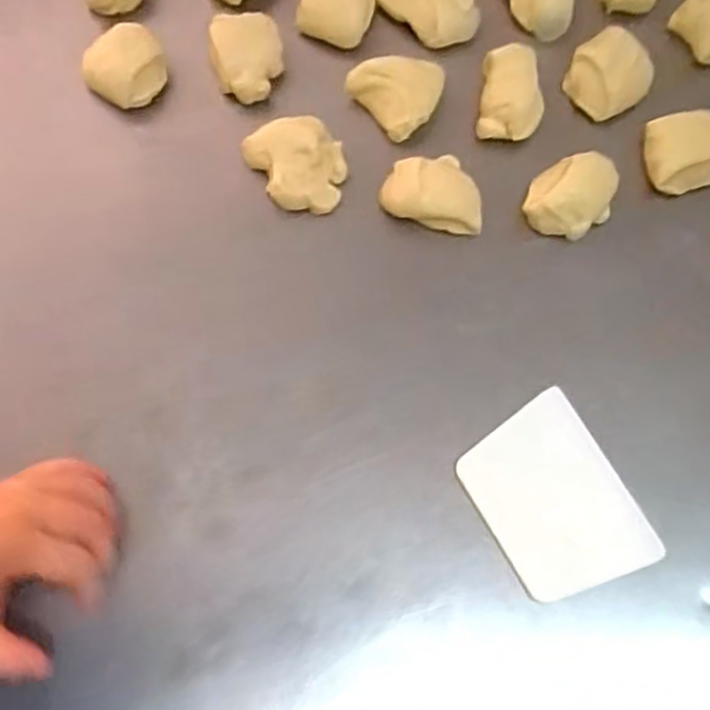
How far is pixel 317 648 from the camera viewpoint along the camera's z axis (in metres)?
0.458

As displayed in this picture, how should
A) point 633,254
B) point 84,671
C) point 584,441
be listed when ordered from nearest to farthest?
point 84,671 < point 584,441 < point 633,254

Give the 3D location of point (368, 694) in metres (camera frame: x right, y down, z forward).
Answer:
(0.009, 0.218, 0.450)

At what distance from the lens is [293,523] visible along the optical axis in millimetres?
485

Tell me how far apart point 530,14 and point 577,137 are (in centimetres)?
10.3

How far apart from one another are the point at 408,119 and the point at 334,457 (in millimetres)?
258

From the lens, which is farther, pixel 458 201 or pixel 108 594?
pixel 458 201

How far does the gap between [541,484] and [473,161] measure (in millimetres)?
260

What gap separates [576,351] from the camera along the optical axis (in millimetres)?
536

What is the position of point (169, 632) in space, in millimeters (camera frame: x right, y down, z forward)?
(-122, 183, 461)

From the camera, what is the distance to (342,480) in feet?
1.637

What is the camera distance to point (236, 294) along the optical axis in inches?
21.70

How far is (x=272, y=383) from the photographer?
52.5cm

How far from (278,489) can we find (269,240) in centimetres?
19.6

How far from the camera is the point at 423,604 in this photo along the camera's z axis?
0.469m

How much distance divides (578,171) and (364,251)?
0.538 ft

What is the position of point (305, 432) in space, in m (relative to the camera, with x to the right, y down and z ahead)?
(-0.035, 0.055, 0.511)

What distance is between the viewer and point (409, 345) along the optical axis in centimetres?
53.9

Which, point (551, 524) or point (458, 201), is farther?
point (458, 201)

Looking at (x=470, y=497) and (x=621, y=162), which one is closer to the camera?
(x=470, y=497)

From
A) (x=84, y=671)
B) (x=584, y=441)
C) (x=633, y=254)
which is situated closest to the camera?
(x=84, y=671)

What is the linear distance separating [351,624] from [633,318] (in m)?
0.302

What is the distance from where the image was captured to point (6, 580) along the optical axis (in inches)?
16.01
